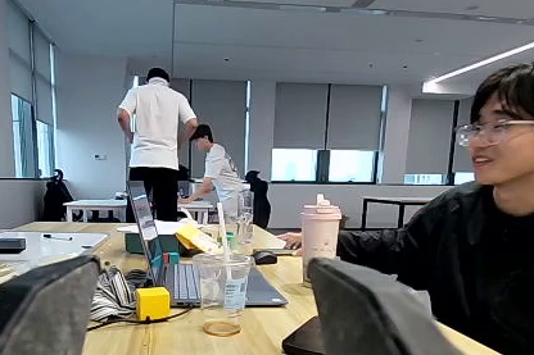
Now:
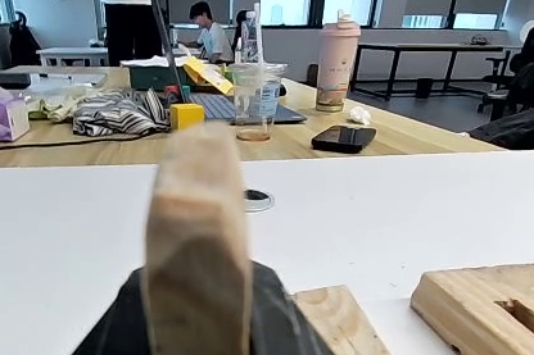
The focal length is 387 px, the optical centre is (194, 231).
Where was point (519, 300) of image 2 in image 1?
out of view
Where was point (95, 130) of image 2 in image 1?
hidden
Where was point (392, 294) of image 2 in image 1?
out of view
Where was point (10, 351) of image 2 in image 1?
out of view
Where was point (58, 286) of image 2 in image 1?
out of view
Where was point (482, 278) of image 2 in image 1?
out of view
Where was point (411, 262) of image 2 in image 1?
out of view
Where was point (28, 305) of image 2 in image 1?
out of view
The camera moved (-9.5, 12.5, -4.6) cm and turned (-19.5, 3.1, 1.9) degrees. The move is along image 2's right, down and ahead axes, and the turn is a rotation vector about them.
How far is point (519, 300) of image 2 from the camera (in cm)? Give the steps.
Same point in image 1: out of view, so can't triangulate
Depth ≈ 18.5 cm
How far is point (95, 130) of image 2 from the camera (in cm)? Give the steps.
Same point in image 1: hidden, so can't triangulate
Depth ≈ 57.7 cm
